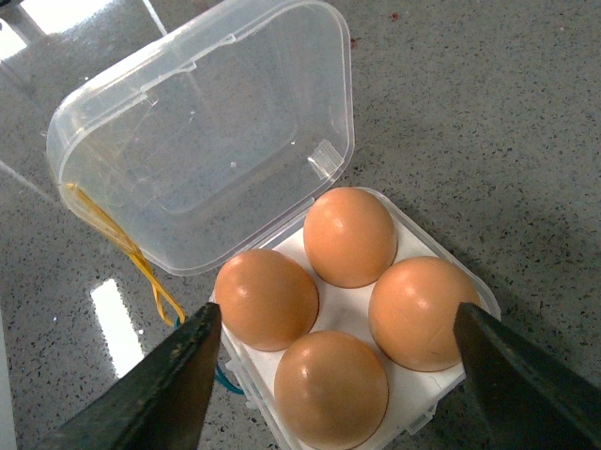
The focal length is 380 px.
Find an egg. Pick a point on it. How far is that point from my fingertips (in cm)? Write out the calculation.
Where the fingertips would meet: at (330, 313), depth ≈ 10.0 cm
Egg: at (418, 294), depth ≈ 12.6 cm
Ahead = object depth - fingertip depth = 12.6 - 10.0 = 2.6 cm
Right of the fingertips ≈ 3.2 cm
Down from the fingertips ≈ 0.0 cm
Total distance = √(ahead² + right² + down²) = √(2.6² + 3.2² + 0.0²) = 4.1 cm
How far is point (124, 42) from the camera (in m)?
0.42
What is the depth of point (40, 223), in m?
0.29
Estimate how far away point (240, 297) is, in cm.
14.4
